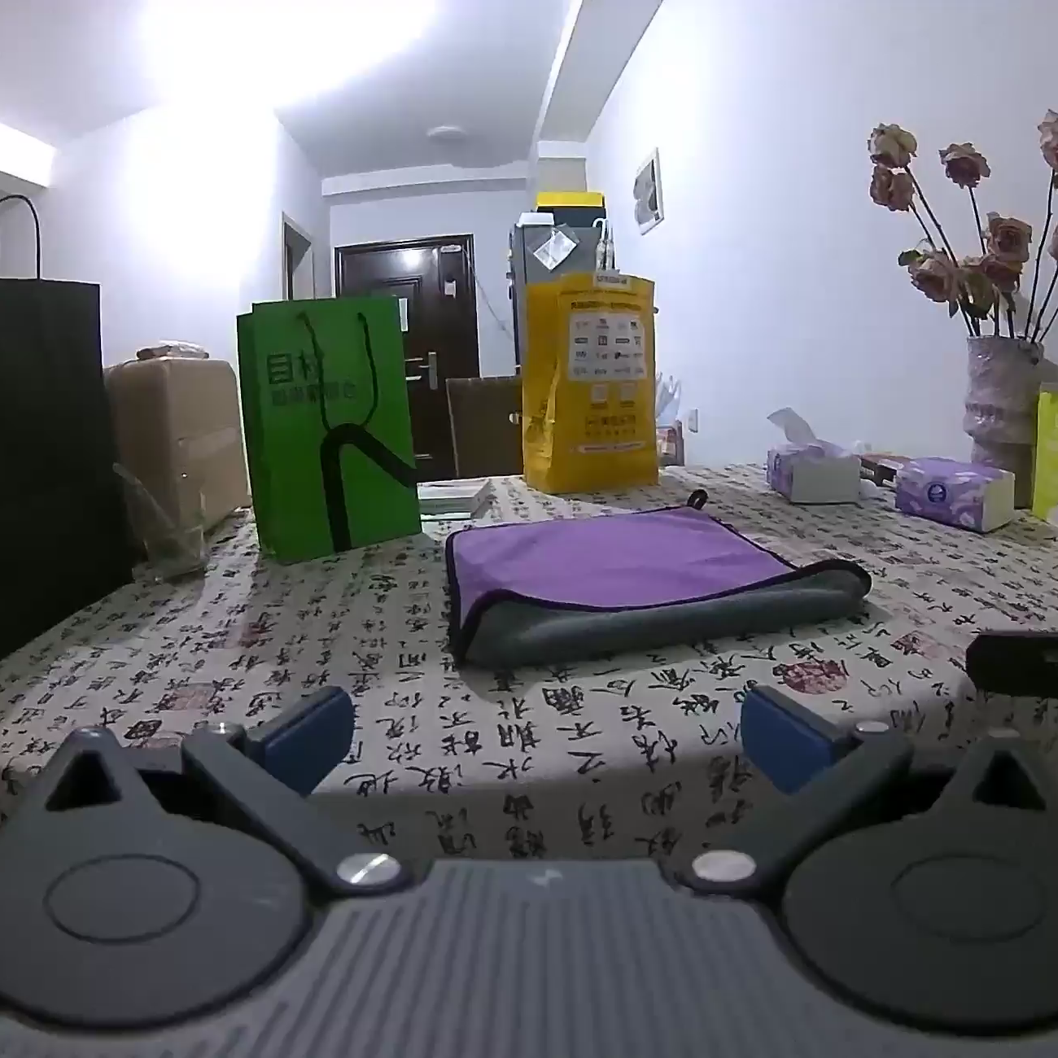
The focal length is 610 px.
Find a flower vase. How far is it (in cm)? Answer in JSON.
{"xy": [1001, 398], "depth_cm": 64.5}
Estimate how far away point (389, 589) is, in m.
0.501
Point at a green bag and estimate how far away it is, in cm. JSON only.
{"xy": [323, 387], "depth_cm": 57.9}
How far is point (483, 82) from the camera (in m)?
2.845
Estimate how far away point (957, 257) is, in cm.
80.8
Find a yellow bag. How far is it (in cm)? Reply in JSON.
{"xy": [590, 361], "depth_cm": 79.5}
